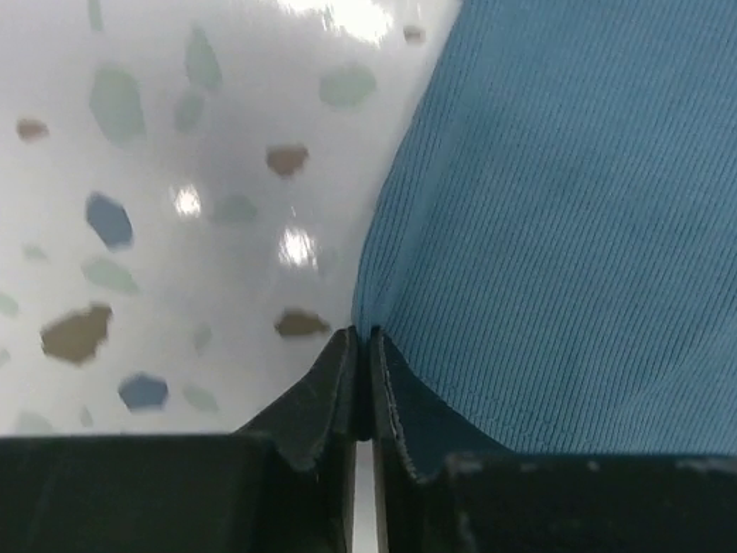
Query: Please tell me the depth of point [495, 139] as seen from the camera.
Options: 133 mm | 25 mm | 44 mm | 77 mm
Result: 133 mm
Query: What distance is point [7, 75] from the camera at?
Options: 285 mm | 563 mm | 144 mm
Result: 144 mm
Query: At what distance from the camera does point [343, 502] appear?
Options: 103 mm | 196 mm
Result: 103 mm
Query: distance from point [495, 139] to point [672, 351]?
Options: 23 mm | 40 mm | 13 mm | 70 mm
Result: 70 mm
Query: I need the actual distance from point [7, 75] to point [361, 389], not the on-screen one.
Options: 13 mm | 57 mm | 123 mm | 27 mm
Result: 123 mm
